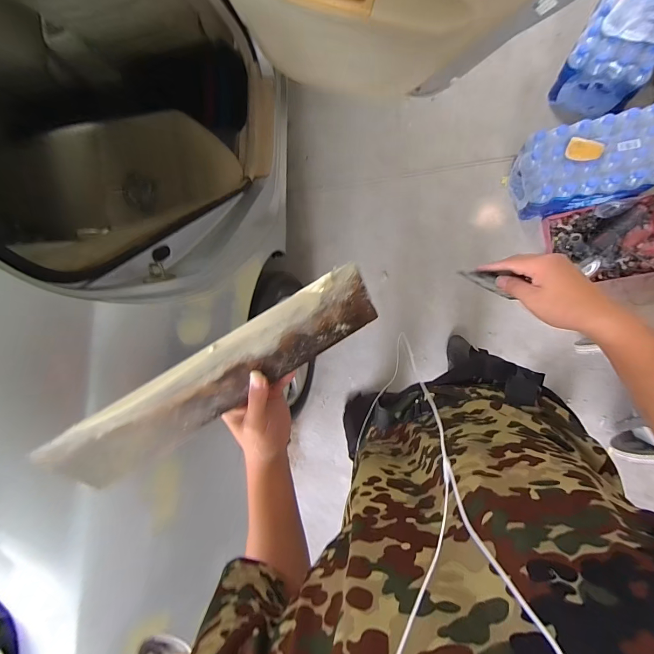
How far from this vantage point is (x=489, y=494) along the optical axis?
0.260m

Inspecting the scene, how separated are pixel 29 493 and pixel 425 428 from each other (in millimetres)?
594

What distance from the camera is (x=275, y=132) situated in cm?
119.4

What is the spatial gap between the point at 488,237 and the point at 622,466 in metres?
0.938

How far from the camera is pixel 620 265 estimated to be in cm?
116.5

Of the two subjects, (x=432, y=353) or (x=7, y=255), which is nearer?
(x=7, y=255)

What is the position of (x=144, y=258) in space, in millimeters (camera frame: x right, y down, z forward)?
(-397, -149, 720)

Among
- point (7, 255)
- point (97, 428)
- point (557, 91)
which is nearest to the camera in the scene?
point (97, 428)

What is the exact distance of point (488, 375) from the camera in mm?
542

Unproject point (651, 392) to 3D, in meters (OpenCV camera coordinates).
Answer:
(0.329, 0.067, 0.336)

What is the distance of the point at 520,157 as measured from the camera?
112.0cm

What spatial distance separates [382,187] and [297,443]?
3.831 feet

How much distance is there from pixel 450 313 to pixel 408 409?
87.0 cm

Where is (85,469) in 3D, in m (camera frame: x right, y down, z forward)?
(-0.255, 0.151, 0.350)

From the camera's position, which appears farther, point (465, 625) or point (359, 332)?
point (359, 332)

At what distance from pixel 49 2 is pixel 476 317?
1.716m

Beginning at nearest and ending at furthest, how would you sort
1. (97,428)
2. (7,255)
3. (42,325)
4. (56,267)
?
(97,428)
(7,255)
(56,267)
(42,325)

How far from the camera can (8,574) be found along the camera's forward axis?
520 mm

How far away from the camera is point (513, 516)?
234 millimetres

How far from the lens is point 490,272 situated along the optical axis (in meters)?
0.445

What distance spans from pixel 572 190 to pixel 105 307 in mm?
1277

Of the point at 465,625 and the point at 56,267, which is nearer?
the point at 465,625

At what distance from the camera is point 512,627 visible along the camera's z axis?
0.577ft
